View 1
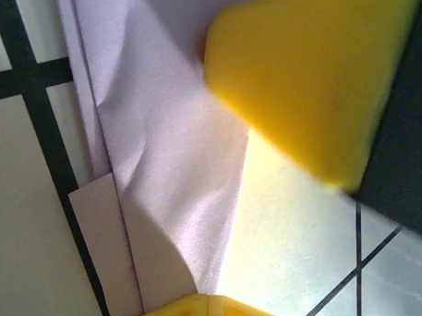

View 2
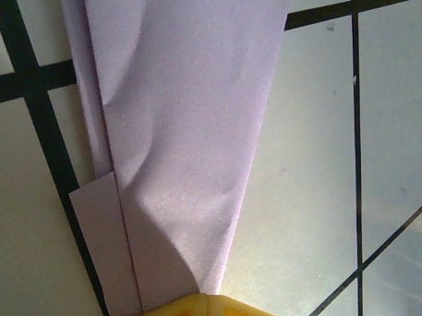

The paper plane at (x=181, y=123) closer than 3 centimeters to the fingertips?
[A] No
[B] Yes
[A]

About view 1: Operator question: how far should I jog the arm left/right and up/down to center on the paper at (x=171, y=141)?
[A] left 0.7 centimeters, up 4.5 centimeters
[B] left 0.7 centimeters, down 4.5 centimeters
[A]

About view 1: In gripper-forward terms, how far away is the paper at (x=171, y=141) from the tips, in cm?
0.5 centimeters

